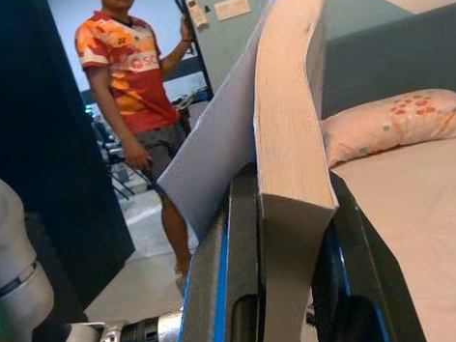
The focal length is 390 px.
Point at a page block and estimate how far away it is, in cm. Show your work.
Location: (289, 113)
Endpoints: (257, 163), (325, 161)
Apparent size = sqrt((325 - 257)**2 + (163 - 161)**2) = 68 px
True size ~ 1.4 cm
Depth = focal length * true size / apparent size = 390 * 1.4 / 68 = 8.0 cm
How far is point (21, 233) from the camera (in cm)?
37.7
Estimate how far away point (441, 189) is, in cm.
97.4
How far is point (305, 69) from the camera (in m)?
0.099
